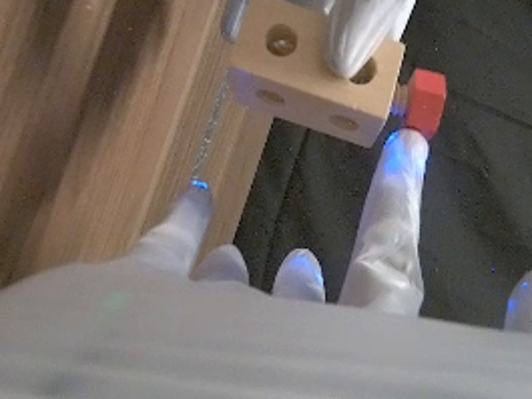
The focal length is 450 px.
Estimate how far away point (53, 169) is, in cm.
20.9
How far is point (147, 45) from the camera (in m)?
0.256
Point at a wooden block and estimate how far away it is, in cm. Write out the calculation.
Pixel: (286, 83)
Edge pixels: (235, 43), (392, 97)
Span in the image = √((392 - 235)² + (97 - 43)²) = 166 px
Actual span ≈ 5.8 cm
Depth = focal length × actual span / span in the image = 450 × 5.8 / 166 = 15.7 cm
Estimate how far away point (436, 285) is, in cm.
66.9
